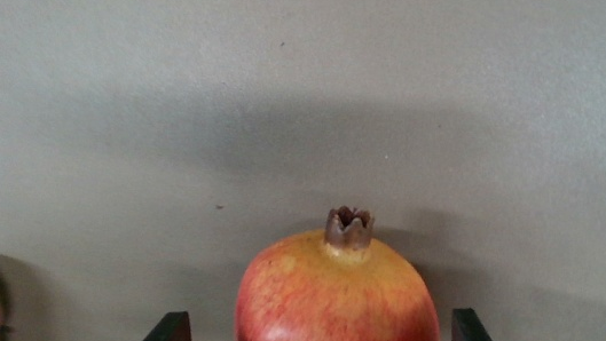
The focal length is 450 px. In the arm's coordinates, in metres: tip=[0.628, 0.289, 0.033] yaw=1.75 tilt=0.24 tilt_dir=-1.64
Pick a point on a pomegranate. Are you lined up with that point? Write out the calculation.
Pomegranate: pixel (336, 340)
Going straight down, the gripper lands at: (321, 319)
Error right in the image ≈ 0.014 m
Error up in the image ≈ 0.008 m (as if seen from straight overhead; perspective puts the point's pixel below the landing spot)
Image right, in the arm's axes = (cos(yaw), sin(yaw)) = (cos(1.75), sin(1.75)) = (-0.178, 0.984)
Image up, in the arm's axes = (-sin(yaw), cos(yaw)) = (-0.984, -0.178)
Move = error right * image right + error up * image up = 0.014 * (-0.178, 0.984) + 0.008 * (-0.984, -0.178) = (-0.010, 0.012) m
Target = tip + move = (0.628, 0.289) + (-0.010, 0.012) = (0.618, 0.301) m
Length of the move = sqrt((-0.010)^2 + 0.012^2) = 0.016 m
Lined up (within 0.02 m)? 0.016 < 0.02, so yes
